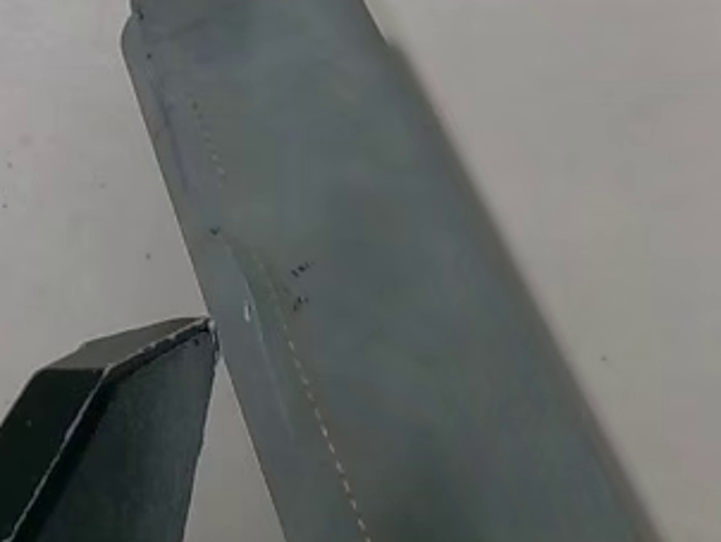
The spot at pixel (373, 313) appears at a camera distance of 186 millimetres.
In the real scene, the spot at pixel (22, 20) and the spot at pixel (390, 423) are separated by 154 millimetres, point to point.
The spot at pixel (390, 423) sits 175 millimetres from the camera.
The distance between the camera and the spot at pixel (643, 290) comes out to 219 millimetres.
